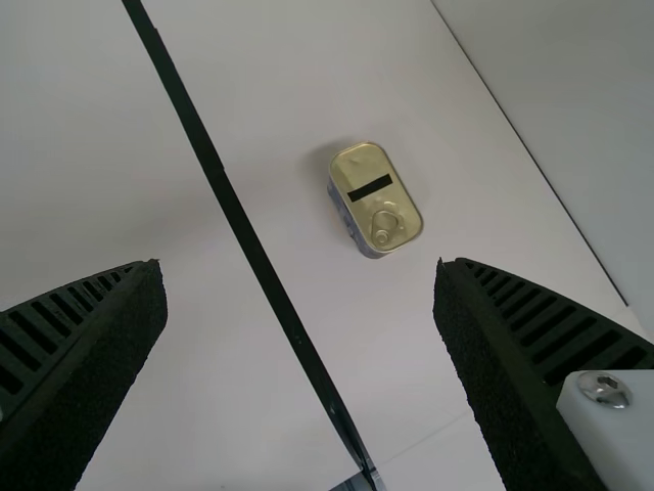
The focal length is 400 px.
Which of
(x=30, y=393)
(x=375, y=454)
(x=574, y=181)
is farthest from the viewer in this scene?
(x=574, y=181)

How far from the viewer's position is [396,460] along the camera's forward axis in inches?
13.85

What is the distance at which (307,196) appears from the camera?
0.398 m

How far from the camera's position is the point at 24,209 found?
37.1 centimetres

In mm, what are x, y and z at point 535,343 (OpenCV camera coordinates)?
(41, 19, 78)

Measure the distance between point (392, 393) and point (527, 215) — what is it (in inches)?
9.00

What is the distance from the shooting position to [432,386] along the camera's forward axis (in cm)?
36.9

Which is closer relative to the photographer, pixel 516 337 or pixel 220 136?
pixel 516 337

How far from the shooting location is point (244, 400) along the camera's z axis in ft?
1.153

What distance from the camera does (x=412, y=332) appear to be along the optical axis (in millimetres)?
378

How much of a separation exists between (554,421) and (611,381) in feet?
0.038

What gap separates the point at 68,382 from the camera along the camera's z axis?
0.228ft

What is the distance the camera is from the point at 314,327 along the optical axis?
1.217 feet

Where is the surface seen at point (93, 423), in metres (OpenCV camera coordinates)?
(-0.046, 0.035, 0.078)

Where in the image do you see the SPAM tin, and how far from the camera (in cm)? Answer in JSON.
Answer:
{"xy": [361, 163], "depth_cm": 36.1}

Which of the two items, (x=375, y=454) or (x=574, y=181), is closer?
(x=375, y=454)

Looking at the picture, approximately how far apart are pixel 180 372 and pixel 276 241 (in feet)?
0.475

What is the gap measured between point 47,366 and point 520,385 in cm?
8.3
